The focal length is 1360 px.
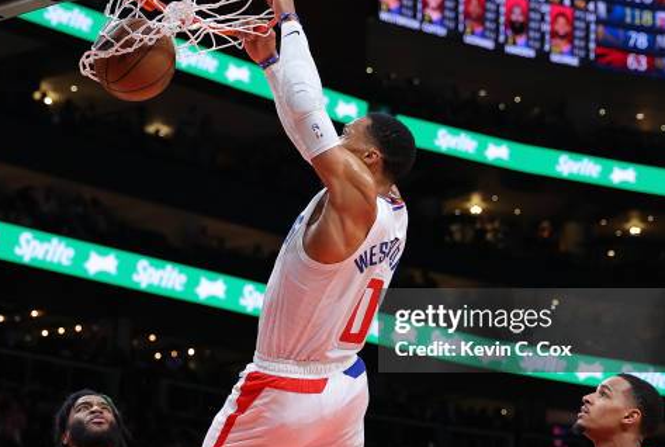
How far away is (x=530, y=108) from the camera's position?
1280 inches

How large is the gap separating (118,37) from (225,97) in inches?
736

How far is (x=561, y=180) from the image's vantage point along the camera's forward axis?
29584 mm

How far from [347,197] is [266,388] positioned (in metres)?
0.86

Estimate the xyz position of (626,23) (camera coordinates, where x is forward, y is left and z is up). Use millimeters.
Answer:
(29407, -6304, 4299)

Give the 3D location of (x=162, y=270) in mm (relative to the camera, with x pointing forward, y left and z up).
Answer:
(22217, 2784, -771)

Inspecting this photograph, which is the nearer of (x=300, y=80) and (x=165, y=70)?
(x=300, y=80)

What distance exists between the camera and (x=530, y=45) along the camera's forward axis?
2849cm

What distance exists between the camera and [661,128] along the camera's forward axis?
113 ft

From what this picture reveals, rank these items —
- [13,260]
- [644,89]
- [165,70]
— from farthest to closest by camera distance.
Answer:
[644,89]
[13,260]
[165,70]

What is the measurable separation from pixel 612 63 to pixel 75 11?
12.4 m

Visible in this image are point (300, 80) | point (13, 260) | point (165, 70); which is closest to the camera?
point (300, 80)

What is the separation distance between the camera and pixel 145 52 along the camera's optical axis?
596 centimetres

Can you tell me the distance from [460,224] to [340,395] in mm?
24588

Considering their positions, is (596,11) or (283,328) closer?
(283,328)

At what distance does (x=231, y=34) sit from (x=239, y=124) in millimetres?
23100

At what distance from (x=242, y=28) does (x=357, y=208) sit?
0.94 metres

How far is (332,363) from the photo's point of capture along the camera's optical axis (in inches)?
211

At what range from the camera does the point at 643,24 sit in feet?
96.7

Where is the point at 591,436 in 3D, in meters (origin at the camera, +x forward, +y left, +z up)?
(6.35, -1.20, -0.99)

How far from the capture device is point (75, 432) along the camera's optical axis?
676 centimetres

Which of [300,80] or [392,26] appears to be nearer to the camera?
[300,80]

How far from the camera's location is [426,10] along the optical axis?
2763cm
